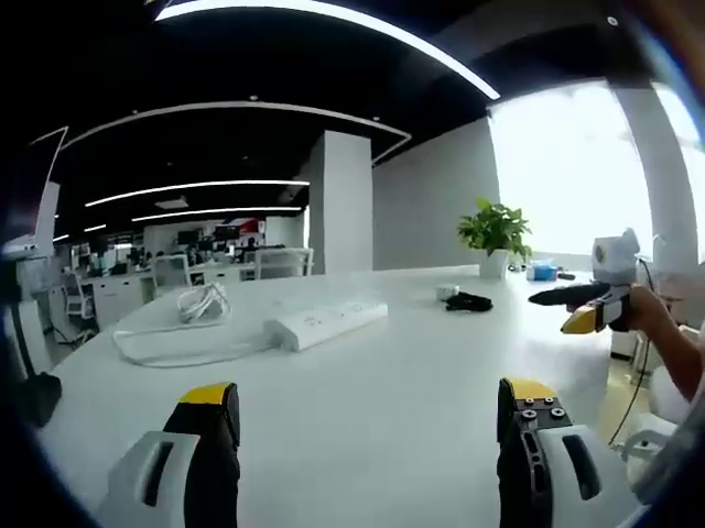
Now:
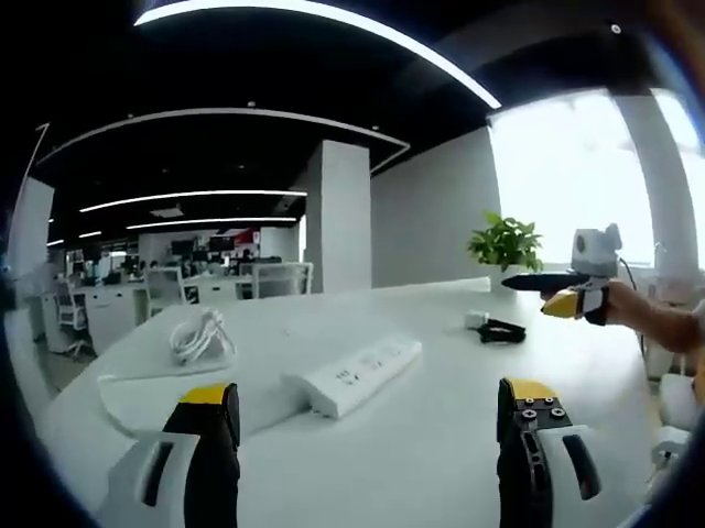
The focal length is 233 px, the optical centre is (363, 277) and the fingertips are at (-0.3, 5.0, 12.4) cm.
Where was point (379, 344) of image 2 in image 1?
[348, 303]
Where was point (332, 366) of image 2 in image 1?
[302, 314]
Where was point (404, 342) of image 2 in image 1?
[371, 303]
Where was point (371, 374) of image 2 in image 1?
[334, 321]
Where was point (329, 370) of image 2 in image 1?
[299, 315]
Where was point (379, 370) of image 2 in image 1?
[341, 319]
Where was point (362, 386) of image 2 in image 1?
[324, 329]
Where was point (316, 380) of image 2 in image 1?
[287, 321]
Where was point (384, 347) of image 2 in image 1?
[352, 305]
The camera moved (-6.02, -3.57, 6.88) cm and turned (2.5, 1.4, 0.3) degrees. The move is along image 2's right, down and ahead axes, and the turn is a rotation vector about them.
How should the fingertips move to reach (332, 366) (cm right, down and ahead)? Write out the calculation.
Match in image 1: (302, 314)
Lens distortion: too large to triangulate
Depth ≈ 26.3 cm
Right of the camera ≈ -3.7 cm
Down from the camera ≈ 10.7 cm
From the fingertips = (right, down, depth) − fingertips = (-3.7, 10.7, 26.3) − (-0.3, 5.0, 12.4) = (-3.4, 5.7, 13.9) cm
Between the fingers? no
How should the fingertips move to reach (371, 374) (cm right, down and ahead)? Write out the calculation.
Match in image 1: (334, 321)
Lens distortion: small
Corrected for the turn = (334, 321) rotated by (-2.5, -1.4, -0.3) degrees = (328, 332)
Parallax in x = 328 − 371 = -43 px
Pixels from centre = 328 − 363 = -35 px
Depth = (focal length × move right − pixels from centre × move ahead) / parallax = (233 × (-6.02) − (-35) × 6.88) / (-43) = (-1402.66 − (-240.8)) / (-43) = -1161.86 / (-43) = 27.0 cm
Right of the camera ≈ 1.1 cm
Down from the camera ≈ 12.0 cm
From the fingertips = (right, down, depth) − fingertips = (1.1, 12.0, 27.0) − (-0.3, 5.0, 12.4) = (1.4, 7.0, 14.6) cm
Between the fingers? no
